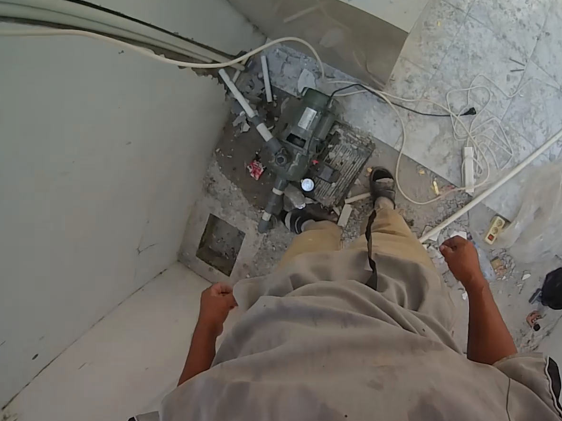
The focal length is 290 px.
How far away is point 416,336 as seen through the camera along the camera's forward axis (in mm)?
265

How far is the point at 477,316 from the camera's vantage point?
1.360ft

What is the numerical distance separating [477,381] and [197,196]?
1481 mm

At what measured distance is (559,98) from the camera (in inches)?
33.62

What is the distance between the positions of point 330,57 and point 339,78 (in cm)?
10.4

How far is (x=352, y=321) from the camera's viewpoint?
291mm

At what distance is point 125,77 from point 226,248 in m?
1.201

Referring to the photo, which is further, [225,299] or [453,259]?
[225,299]

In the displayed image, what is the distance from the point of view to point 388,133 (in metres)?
1.168

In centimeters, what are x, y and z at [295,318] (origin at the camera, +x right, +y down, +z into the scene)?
(1.3, 12.2, 31.7)

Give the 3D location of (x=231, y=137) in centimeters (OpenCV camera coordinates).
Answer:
(-25.2, -35.2, 139.0)

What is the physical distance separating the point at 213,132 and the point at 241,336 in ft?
3.722

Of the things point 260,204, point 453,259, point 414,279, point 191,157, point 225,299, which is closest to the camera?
point 414,279

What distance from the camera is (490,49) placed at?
3.054ft

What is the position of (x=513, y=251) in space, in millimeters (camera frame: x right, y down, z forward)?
(1086, 211, 1058)

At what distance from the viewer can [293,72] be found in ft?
4.029

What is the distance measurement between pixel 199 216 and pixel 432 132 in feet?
4.087

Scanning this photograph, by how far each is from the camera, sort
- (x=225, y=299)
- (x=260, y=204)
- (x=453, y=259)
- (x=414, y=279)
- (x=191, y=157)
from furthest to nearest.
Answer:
1. (x=260, y=204)
2. (x=191, y=157)
3. (x=225, y=299)
4. (x=453, y=259)
5. (x=414, y=279)

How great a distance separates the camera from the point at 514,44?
0.875 meters

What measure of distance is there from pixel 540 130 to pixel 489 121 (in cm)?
30.5

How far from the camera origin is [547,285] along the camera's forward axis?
1025mm

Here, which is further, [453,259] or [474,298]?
[453,259]
